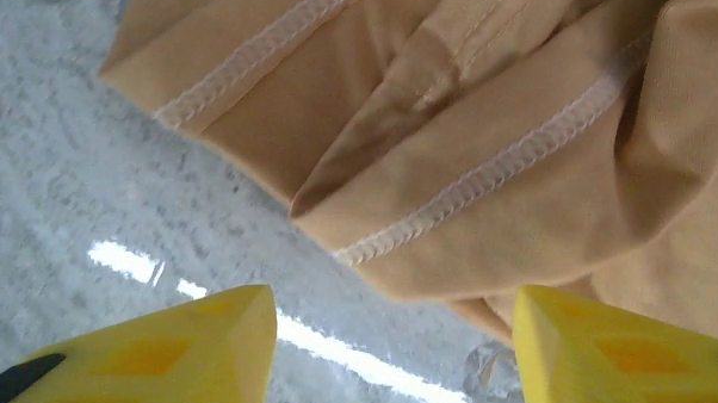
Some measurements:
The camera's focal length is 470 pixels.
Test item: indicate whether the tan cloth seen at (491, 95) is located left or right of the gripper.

right

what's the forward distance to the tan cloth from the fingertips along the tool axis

28 mm

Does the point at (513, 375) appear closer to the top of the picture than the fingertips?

no

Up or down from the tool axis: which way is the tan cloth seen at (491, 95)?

up

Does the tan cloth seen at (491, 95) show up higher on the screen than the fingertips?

yes

